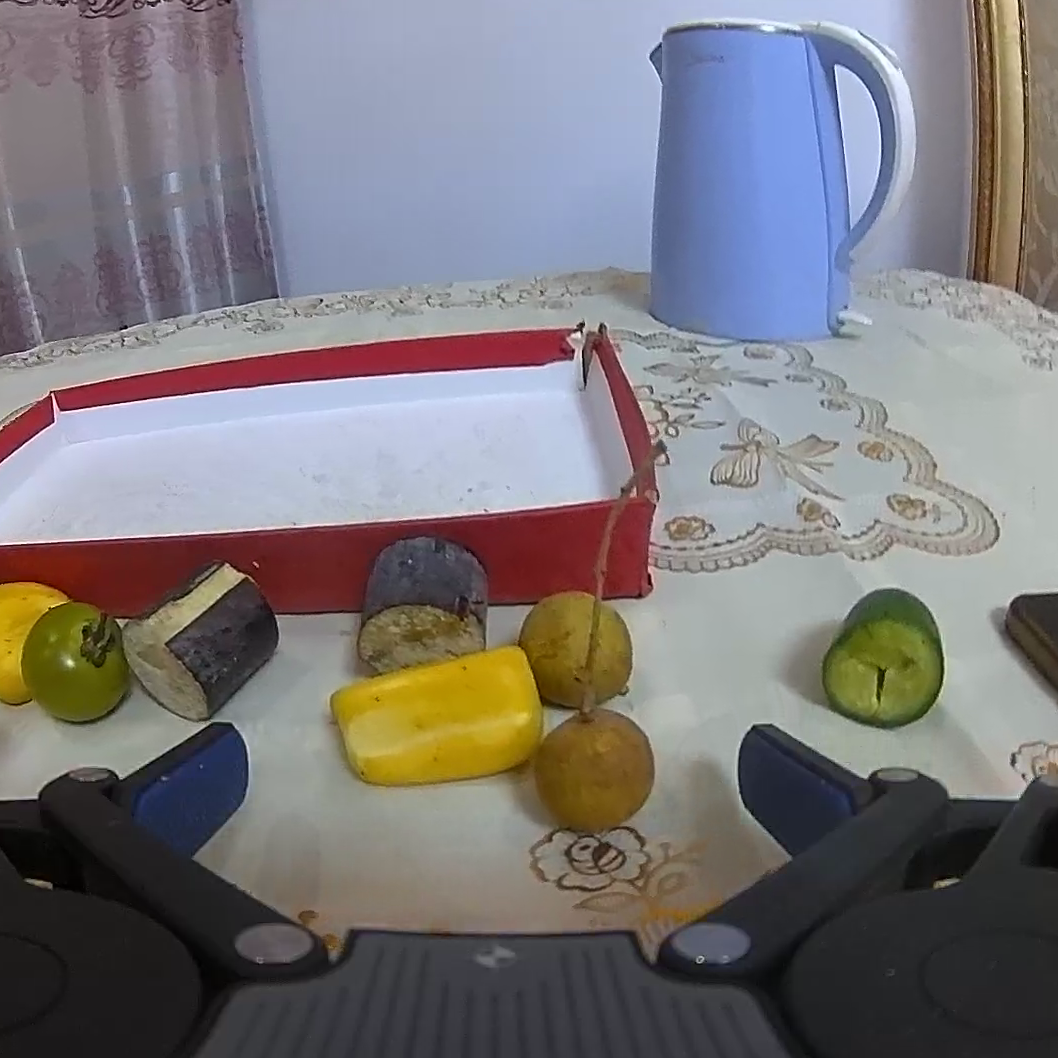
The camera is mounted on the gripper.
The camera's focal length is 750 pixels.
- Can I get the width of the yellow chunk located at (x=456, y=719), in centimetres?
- It's about 2.8 cm across.
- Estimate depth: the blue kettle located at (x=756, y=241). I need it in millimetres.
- The blue kettle located at (x=756, y=241) sits about 453 mm away.
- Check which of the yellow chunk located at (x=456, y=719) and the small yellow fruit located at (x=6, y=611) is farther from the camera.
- The small yellow fruit.
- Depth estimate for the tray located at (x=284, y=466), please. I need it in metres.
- 0.336 m or so.
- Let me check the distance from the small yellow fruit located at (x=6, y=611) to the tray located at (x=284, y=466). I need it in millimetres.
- My estimate is 155 mm.
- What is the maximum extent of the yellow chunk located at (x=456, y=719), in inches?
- It measures roughly 1.9 in.
